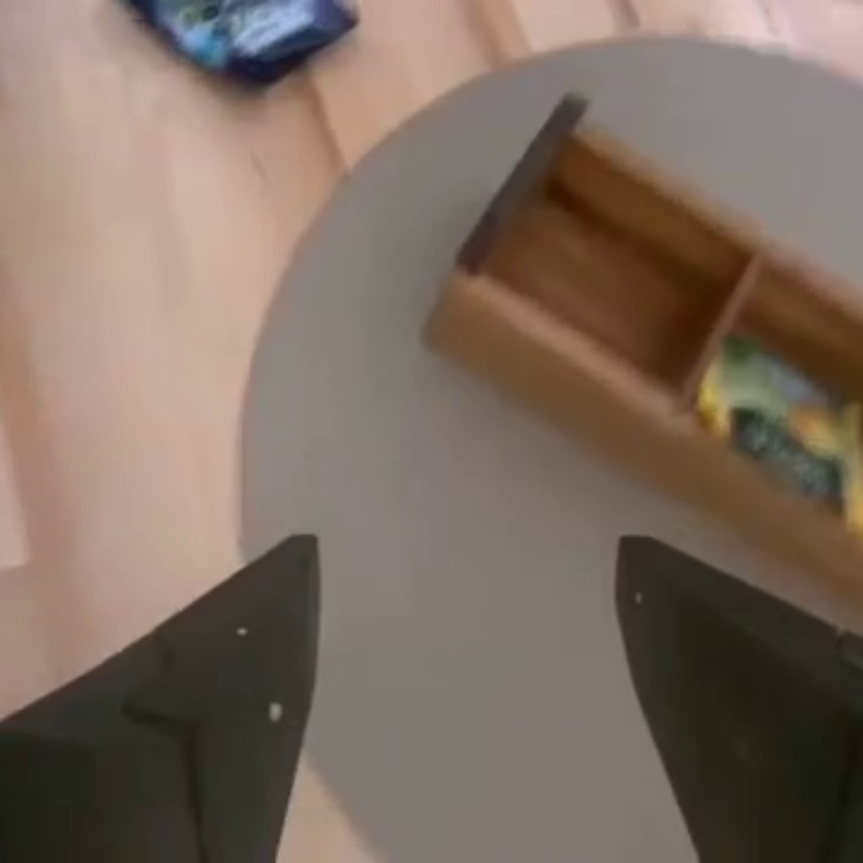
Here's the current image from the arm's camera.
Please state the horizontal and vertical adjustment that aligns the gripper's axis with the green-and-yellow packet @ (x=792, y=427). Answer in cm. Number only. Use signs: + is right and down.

11.3, 2.8

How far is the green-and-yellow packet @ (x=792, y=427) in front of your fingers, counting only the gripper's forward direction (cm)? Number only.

13.6

